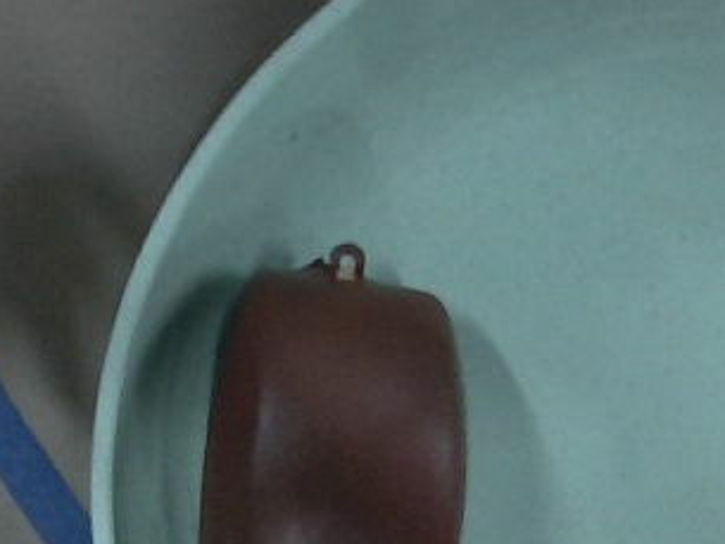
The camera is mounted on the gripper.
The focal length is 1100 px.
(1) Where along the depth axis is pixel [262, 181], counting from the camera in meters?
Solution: 0.173 m.
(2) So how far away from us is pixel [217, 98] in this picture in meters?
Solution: 0.183 m.
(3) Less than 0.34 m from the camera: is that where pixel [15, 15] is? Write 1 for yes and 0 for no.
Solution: 1
